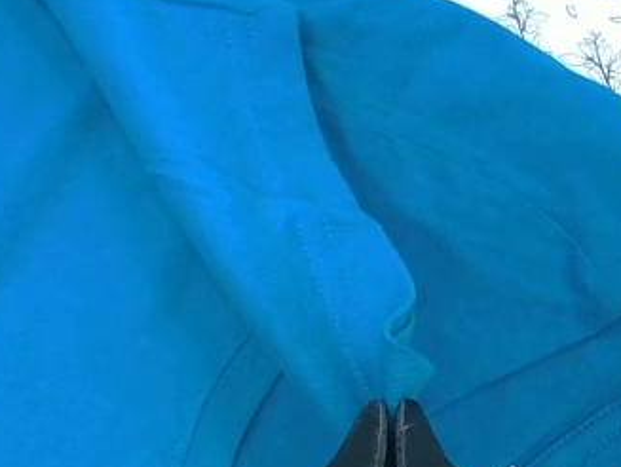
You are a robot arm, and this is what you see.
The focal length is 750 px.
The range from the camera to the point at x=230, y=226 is 20.8 centimetres.
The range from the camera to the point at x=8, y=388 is 25.3 centimetres.
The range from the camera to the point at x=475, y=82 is 23.5 centimetres.
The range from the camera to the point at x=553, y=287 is 22.6 centimetres.
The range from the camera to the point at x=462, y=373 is 22.8 centimetres.
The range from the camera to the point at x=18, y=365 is 25.4 centimetres.
